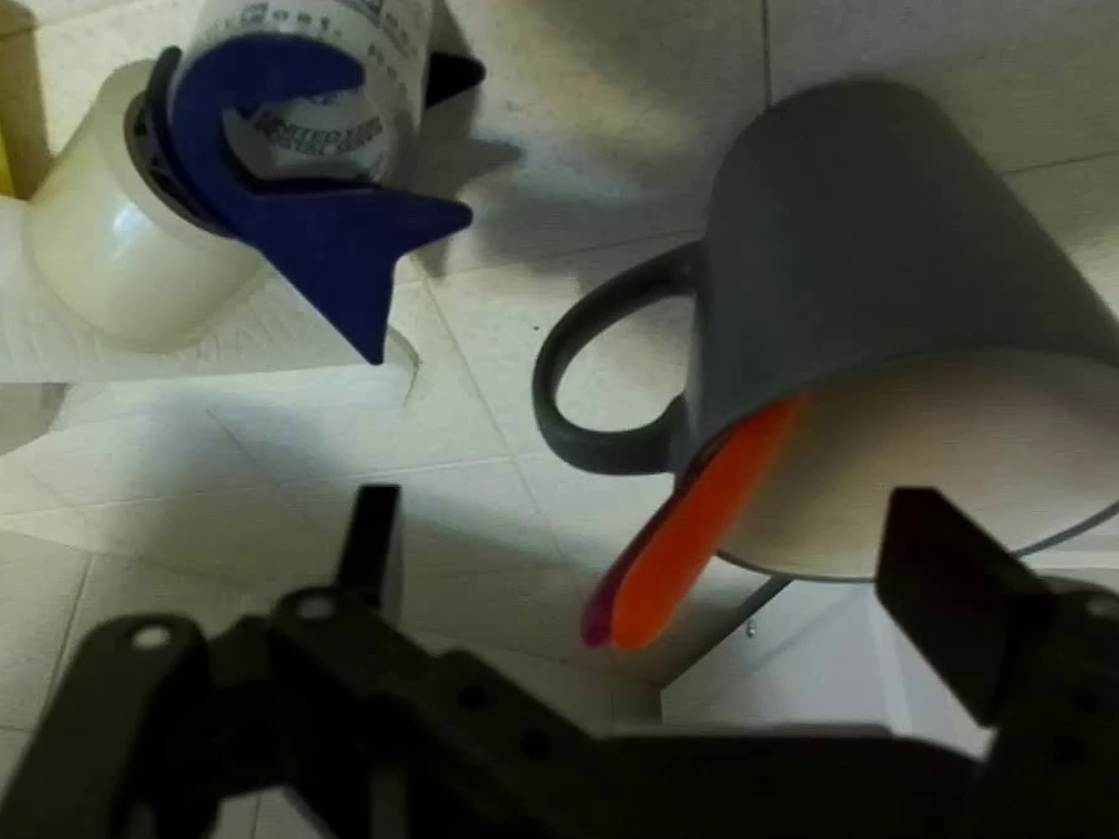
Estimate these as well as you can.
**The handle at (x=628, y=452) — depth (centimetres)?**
21.6cm

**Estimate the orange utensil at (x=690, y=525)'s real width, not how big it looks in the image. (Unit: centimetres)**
1.2cm

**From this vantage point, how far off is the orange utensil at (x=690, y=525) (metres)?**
0.171m

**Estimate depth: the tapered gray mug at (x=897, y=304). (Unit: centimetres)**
17.0cm

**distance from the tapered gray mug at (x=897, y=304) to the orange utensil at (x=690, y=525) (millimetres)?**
56mm

